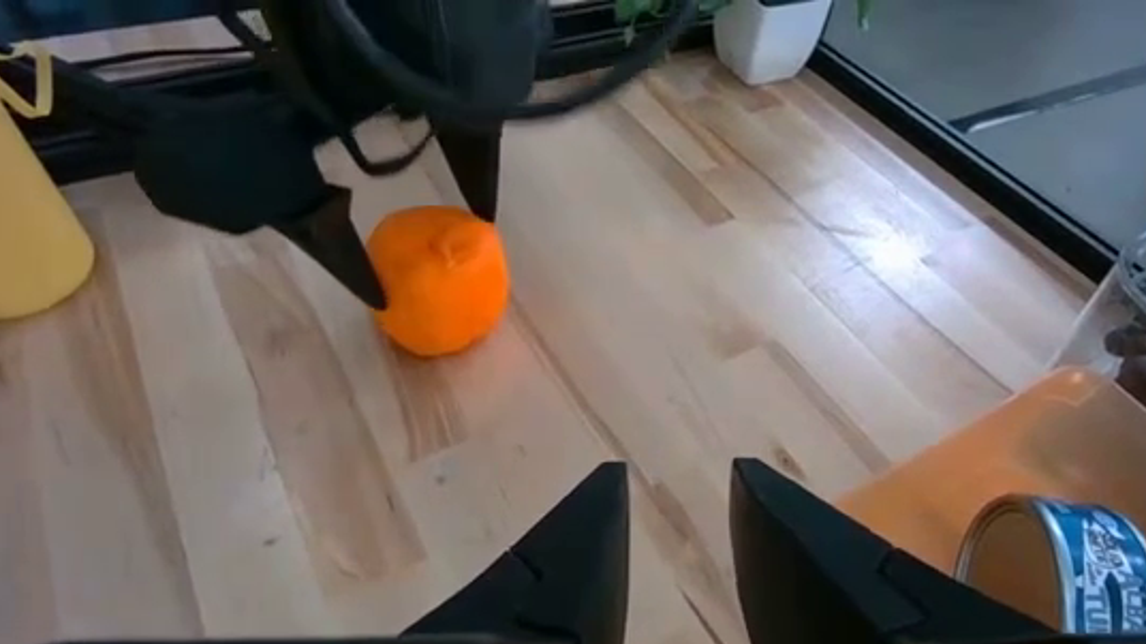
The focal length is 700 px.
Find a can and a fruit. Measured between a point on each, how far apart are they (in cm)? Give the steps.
Can: pixel (1055, 557), depth ≈ 23.3 cm
Fruit: pixel (439, 259), depth ≈ 33.2 cm
Offset in the image plane ≈ 26.2 cm
Depth offset = 33.2 - 23.3 = 9.9 cm
Total distance = √(offset in the image plane² + depth offset²) = √(26.2² + 9.9²) = 28.0 cm
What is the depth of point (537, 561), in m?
0.072
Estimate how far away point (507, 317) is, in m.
0.387
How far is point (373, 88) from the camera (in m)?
0.264
